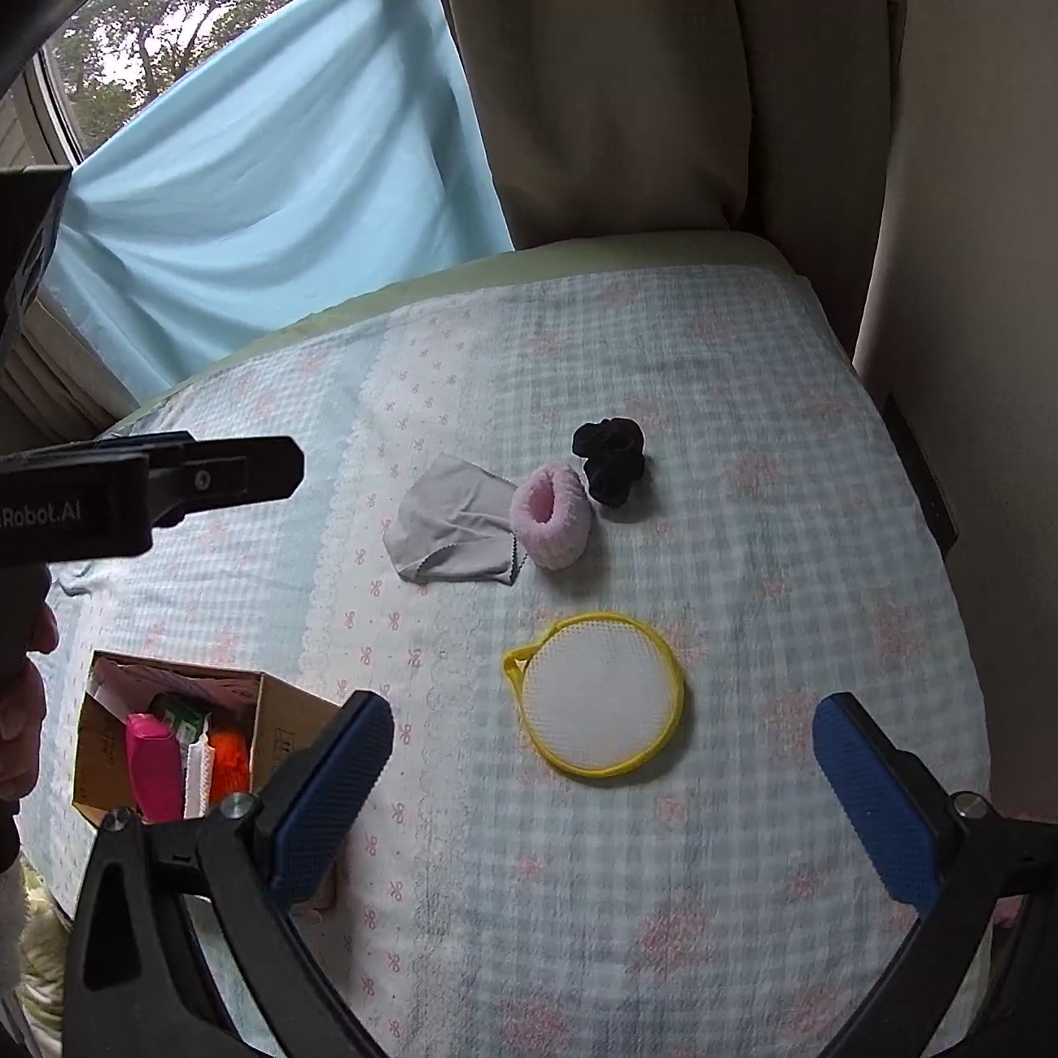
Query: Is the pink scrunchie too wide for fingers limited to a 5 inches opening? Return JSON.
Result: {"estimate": false}
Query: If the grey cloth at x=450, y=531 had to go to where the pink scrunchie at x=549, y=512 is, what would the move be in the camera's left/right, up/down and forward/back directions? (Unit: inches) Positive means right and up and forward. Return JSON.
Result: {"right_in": 3.5, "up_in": 0.4, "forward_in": -1.9}
